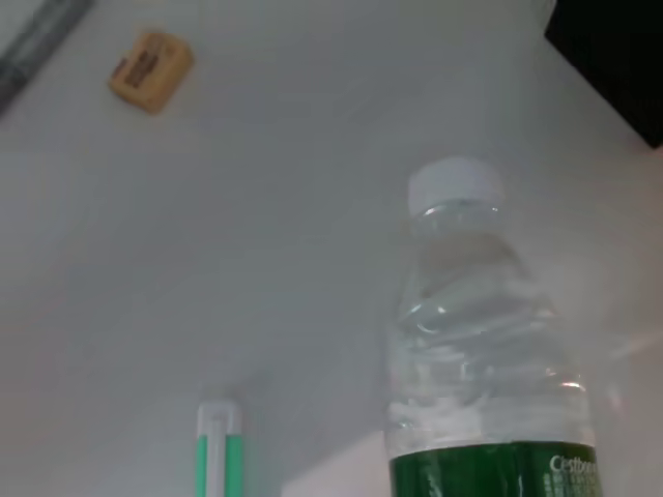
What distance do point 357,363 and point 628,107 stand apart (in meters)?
0.154

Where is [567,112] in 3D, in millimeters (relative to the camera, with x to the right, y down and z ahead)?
(98, -59, 270)

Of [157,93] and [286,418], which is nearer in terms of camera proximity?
[286,418]

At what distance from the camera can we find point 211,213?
259 millimetres

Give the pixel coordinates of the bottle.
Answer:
(477, 342)

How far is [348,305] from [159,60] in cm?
13.4

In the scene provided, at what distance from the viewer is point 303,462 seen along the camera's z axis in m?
0.225

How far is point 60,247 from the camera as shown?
0.256m

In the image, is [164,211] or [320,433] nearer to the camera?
[320,433]

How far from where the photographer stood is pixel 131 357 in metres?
0.240

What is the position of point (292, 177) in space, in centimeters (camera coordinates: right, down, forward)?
(-1.9, -3.0, 26.4)

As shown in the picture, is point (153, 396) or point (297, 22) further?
point (297, 22)

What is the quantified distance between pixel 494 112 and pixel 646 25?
0.065 metres

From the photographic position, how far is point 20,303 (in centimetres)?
24.9

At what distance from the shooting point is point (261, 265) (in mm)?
251

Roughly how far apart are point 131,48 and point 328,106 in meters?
0.095

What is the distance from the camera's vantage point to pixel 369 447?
0.226 m

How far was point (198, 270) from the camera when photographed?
9.88 inches
